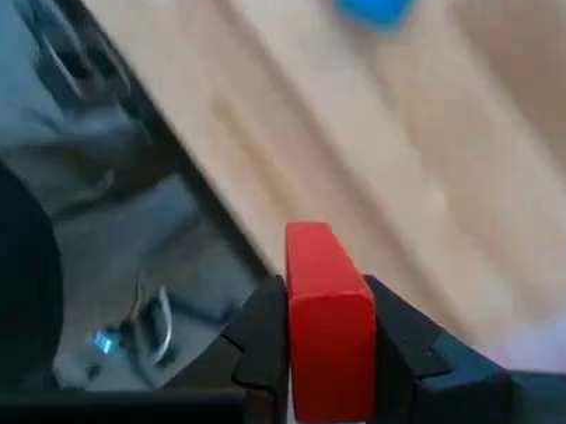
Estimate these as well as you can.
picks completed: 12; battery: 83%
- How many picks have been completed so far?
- 12 picks have been completed.
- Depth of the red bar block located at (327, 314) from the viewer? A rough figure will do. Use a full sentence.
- Relative to the camera, the red bar block located at (327, 314) sits at a depth of 3 inches.
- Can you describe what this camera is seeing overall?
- A dark gripper holds a red rectangular block in front of the camera. Behind it is a blurry wooden surface with something blue near the top edge, and past the surface's edge on the left is a dim grey area with cables and other dark items.
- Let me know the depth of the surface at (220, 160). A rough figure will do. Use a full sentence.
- The z-distance from the camera to the surface at (220, 160) is 12 inches.
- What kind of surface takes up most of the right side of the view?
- A light wooden tabletop
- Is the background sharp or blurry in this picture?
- The background is quite blurry, while the things close to the camera look clearer.
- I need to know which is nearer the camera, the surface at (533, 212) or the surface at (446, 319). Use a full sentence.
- Looking at the surface at (533, 212) and the surface at (446, 319), what sits nearer the lens is the surface at (533, 212).
